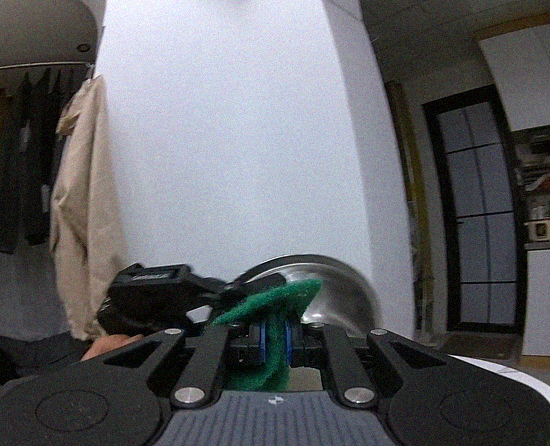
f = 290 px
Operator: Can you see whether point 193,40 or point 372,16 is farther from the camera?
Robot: point 372,16
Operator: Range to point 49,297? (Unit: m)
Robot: approximately 1.45 meters
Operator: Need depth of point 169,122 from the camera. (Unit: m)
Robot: approximately 0.88 meters
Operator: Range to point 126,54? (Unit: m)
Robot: approximately 0.79 meters
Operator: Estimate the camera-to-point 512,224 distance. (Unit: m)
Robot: approximately 1.58 meters
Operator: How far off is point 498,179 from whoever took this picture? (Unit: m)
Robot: approximately 1.67 meters
